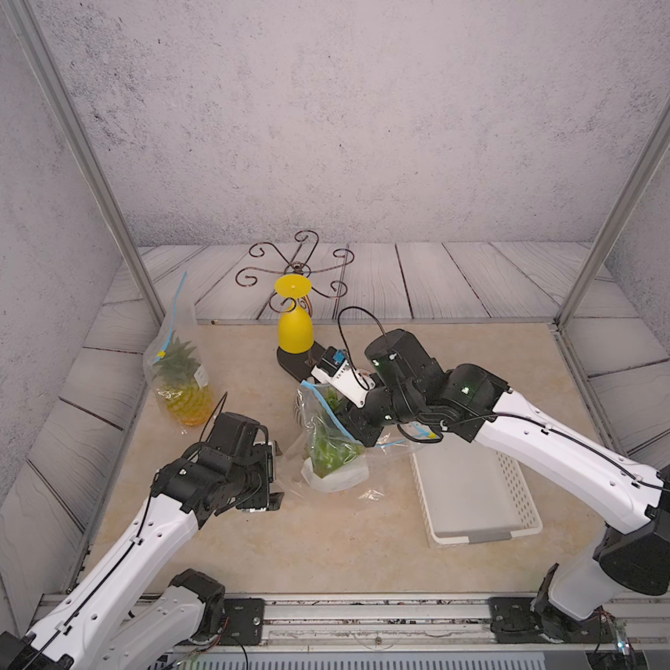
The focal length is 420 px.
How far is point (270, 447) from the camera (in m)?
0.727
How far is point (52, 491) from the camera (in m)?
0.798
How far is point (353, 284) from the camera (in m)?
1.180
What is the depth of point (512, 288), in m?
1.195
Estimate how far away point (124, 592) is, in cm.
43.9
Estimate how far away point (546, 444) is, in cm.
45.9
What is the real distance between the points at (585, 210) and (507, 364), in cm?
41.7
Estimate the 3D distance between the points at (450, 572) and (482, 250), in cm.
76.4
